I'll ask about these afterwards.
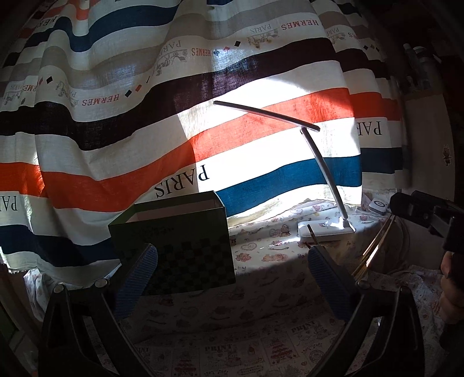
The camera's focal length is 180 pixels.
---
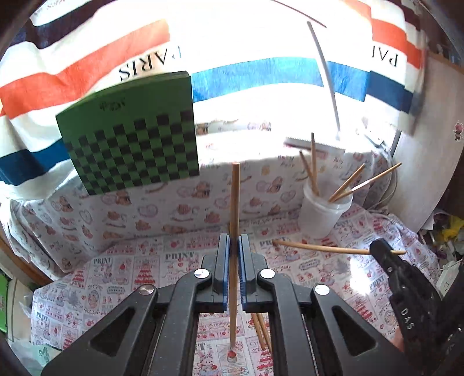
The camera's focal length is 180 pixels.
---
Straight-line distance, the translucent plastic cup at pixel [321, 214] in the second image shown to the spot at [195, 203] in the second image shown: 8.6 inches.
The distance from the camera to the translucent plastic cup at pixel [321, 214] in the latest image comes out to 10.9 inches.
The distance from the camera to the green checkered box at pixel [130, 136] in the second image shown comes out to 6.8 inches.
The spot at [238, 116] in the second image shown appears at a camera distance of 13.2 inches.
